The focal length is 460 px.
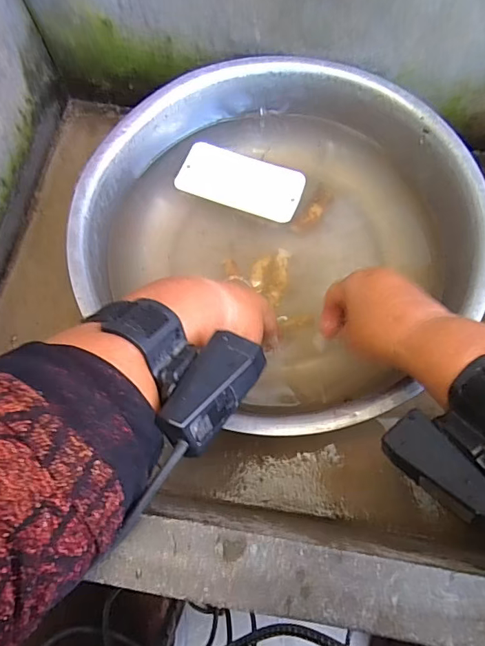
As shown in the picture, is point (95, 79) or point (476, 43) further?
point (95, 79)

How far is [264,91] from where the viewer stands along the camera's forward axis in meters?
0.504

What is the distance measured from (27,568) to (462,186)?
1.488ft

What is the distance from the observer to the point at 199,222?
52.4 cm

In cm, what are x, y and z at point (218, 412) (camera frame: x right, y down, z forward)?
(-1.3, 4.9, 25.1)

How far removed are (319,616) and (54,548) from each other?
5.25 inches

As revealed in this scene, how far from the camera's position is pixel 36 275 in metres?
0.535

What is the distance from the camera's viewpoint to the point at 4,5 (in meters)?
0.459

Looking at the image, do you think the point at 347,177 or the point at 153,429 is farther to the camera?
the point at 347,177

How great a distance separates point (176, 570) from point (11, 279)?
41.1cm

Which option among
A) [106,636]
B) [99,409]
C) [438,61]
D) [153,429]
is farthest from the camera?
[438,61]

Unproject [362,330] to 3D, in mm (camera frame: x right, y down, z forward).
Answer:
(90, 5, 348)

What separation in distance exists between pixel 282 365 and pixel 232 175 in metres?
0.216

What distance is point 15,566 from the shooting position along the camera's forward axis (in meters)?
0.178

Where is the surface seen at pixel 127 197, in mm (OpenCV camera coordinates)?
(-124, -136, 499)

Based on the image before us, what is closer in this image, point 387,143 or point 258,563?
point 258,563

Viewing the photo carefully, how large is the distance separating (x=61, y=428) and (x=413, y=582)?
0.188 m

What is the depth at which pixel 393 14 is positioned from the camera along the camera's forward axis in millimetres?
427

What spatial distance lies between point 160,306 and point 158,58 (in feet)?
1.247

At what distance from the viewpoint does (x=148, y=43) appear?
0.505 meters

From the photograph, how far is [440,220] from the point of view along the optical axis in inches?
18.43

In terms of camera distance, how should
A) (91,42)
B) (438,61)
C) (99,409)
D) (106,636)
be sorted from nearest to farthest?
(99,409)
(106,636)
(438,61)
(91,42)

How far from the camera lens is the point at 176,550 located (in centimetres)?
23.9
